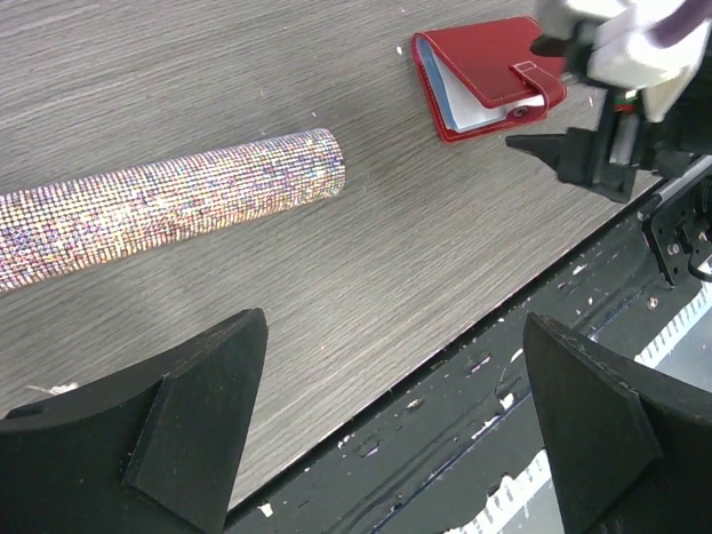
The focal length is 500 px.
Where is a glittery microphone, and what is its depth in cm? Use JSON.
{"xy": [0, 242], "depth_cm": 19.0}
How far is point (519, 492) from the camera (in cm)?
35.5
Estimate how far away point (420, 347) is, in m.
0.33
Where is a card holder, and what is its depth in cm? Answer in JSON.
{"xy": [494, 88], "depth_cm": 31.0}
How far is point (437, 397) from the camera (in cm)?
33.0
